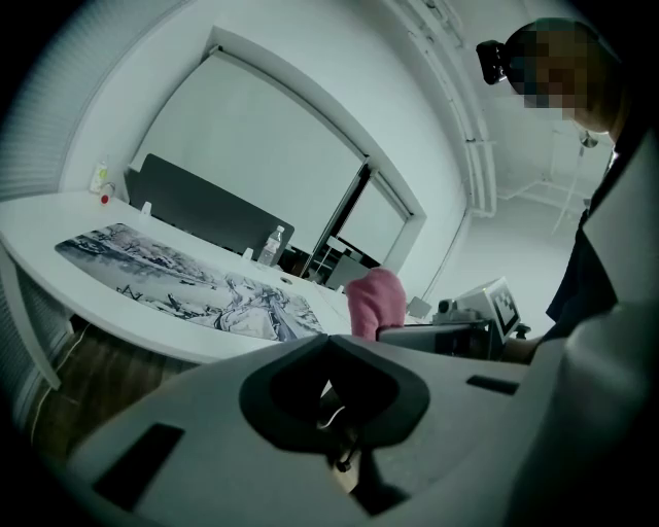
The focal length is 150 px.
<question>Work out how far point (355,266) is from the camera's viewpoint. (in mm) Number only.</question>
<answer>1074</answer>
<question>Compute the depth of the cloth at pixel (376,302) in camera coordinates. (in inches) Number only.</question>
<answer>5.9</answer>
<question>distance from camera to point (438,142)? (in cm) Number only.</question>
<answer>119.1</answer>
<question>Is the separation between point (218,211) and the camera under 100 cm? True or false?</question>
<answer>True.</answer>
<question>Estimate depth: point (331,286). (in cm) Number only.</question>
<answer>104.1</answer>
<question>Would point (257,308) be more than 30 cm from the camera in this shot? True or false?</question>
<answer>True.</answer>
